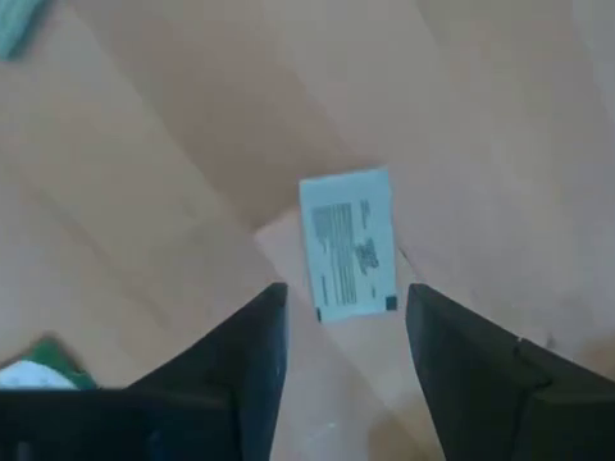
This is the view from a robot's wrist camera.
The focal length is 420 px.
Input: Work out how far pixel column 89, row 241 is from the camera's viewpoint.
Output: 17.5 centimeters
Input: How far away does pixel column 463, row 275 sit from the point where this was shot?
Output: 19.5 centimeters
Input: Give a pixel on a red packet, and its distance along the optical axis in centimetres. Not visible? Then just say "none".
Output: none
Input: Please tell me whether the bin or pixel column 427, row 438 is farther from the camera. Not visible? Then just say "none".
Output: none
